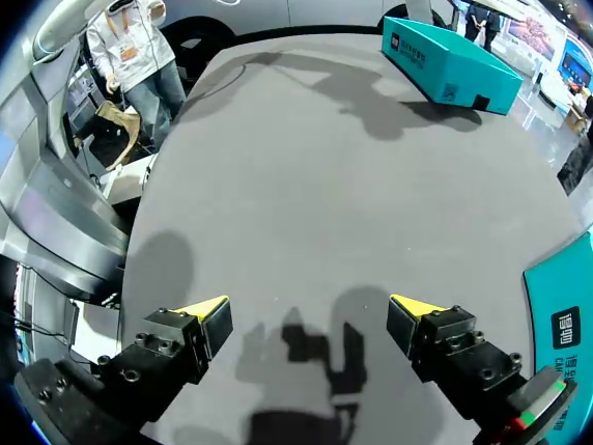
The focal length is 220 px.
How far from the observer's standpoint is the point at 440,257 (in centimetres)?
22.8

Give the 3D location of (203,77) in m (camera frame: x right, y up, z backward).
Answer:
(-0.313, 0.473, -0.561)

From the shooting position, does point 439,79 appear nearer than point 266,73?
Yes

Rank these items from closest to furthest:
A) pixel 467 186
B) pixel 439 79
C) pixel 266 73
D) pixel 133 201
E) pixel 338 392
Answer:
pixel 338 392 → pixel 467 186 → pixel 439 79 → pixel 266 73 → pixel 133 201

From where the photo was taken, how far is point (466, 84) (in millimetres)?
308

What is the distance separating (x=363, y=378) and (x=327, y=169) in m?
0.274

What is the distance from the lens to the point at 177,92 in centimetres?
105.2

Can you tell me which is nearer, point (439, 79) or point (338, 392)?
point (338, 392)

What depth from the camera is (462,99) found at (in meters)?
0.344

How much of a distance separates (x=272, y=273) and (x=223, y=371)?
0.134 meters

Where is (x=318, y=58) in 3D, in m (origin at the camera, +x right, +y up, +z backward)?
(0.058, 0.488, -0.521)

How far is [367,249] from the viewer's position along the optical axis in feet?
0.812

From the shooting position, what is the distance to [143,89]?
0.823 meters

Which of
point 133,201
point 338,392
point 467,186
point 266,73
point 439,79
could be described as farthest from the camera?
point 133,201

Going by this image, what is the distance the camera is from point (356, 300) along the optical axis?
22.3 cm

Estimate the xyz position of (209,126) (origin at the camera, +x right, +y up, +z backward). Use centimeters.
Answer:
(-18.3, 20.0, -40.3)

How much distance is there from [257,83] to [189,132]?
0.213m

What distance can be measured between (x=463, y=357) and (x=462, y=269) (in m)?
0.233

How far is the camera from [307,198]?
290 millimetres

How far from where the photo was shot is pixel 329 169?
30.9 centimetres

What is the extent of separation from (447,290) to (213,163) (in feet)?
1.293

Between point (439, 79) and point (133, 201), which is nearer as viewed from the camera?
point (439, 79)

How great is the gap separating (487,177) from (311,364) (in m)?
0.398
